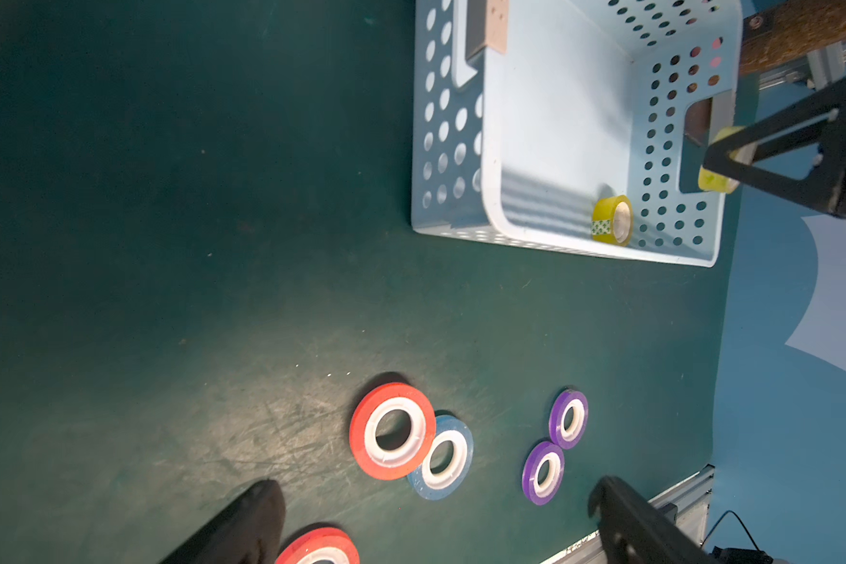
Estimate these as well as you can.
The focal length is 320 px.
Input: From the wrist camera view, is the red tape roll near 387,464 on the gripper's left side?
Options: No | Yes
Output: Yes
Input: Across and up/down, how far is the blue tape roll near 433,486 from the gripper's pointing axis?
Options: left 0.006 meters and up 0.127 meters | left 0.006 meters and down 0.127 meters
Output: left 0.006 meters and down 0.127 meters
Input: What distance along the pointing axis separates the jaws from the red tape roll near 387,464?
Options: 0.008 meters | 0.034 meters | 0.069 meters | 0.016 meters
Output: 0.069 meters
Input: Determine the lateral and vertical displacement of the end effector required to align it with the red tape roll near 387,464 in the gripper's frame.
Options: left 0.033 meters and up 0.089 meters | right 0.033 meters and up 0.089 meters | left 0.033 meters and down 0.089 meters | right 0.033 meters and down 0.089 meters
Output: left 0.033 meters and down 0.089 meters
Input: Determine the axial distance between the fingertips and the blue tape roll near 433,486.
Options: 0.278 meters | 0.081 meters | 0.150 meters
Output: 0.081 meters
